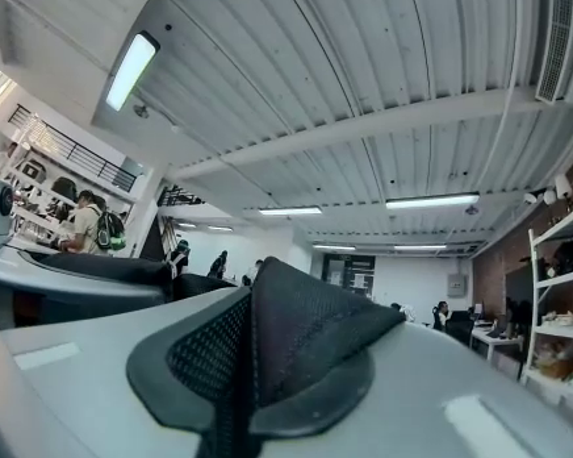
Operator: Checking: how far is the spot at pixel [112, 134] from the spot at pixel [297, 57]? I need it in m. Format: JSON
Robot: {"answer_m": 3.4}
Operator: What is the distance between the camera and the spot at pixel [364, 155]? I need it in m. Format: JSON
Robot: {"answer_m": 2.4}
Operator: What's the as-the-crow-flies distance from the spot at pixel [318, 91] to the spot at pixel [295, 130]? I need it in m. Format: JSON
Robot: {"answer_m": 0.6}
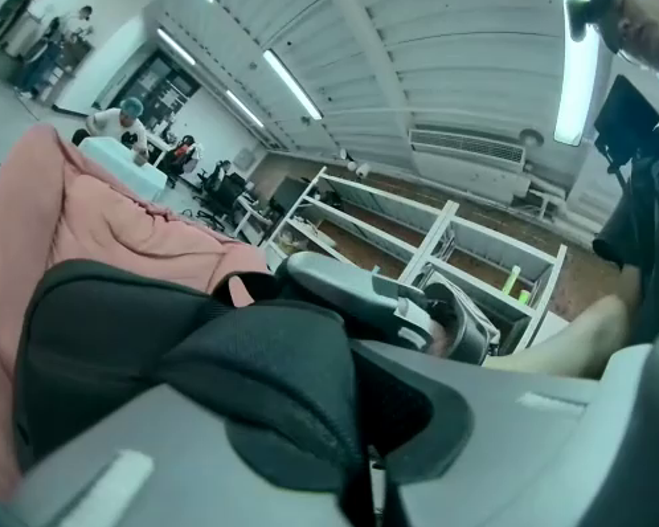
Operator: Checking: how far is the spot at pixel [508, 319] from the spot at pixel [405, 232]? I need it in m. Format: JSON
Robot: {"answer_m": 1.5}
Operator: What is the distance between the camera and the spot at pixel [242, 221]? I need it in m. Format: JSON
Robot: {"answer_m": 3.7}
Operator: What's the as-the-crow-flies distance from the spot at pixel [232, 228] to the spot at pixel [250, 262]? I need it in m. Format: JSON
Robot: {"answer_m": 4.4}
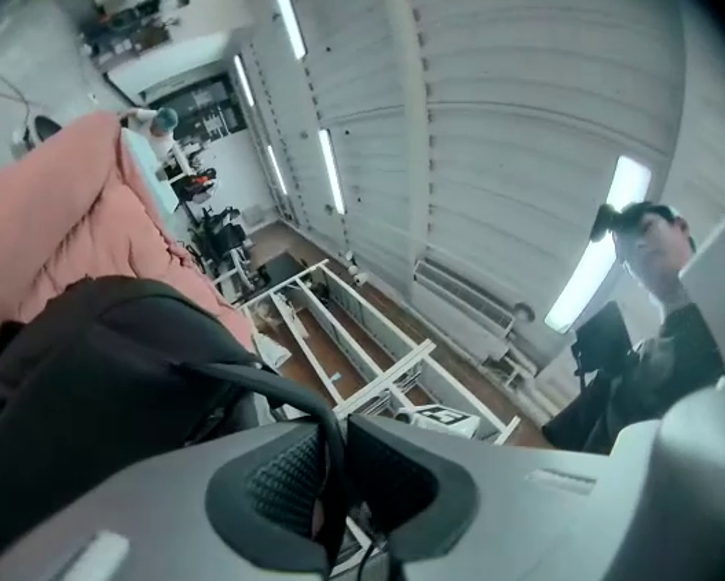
Operator: Checking: how far is the spot at pixel [374, 125] from the spot at pixel [223, 160]? I need it in m. Format: JSON
Robot: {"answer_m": 4.4}
Operator: What is the distance between the camera and the spot at pixel [213, 141]? I need it in m. Format: JSON
Robot: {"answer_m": 3.9}
Operator: What's the as-the-crow-flies distance from the spot at pixel [318, 293] to the spot at pixel [446, 215]? I need it in m. Format: JSON
Robot: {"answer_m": 1.9}
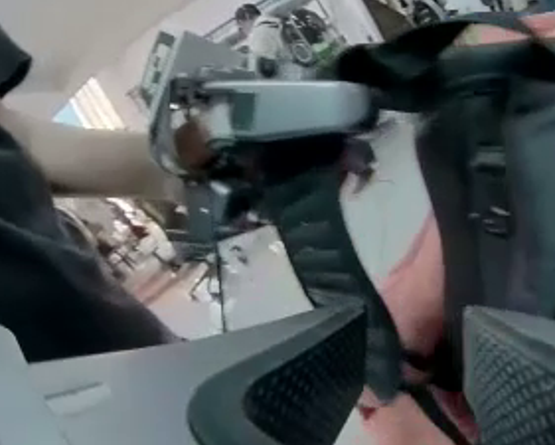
Operator: What is the distance between the camera and the spot at pixel [214, 86]? I need it in m. Format: JSON
Robot: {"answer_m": 0.2}
